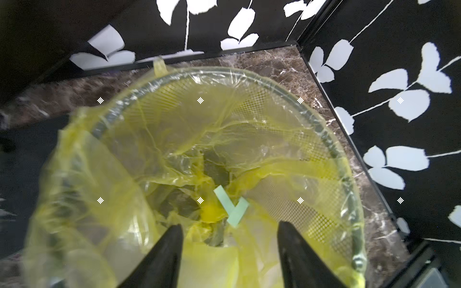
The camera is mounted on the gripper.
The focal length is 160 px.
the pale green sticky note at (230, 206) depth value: 326 mm
